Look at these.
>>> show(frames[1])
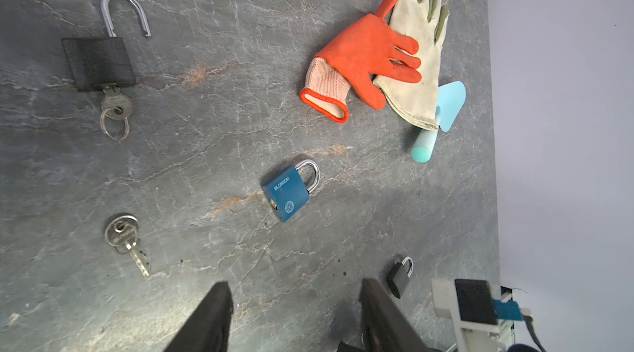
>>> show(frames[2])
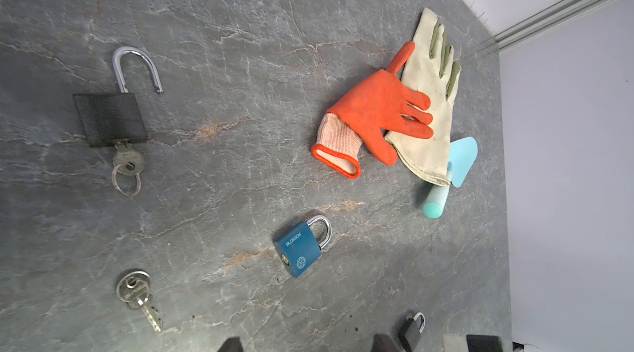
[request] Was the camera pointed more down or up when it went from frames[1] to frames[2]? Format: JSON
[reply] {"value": "up"}
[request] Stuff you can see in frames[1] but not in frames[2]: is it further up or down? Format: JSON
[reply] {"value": "down"}
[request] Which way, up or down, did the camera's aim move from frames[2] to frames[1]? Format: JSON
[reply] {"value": "down"}
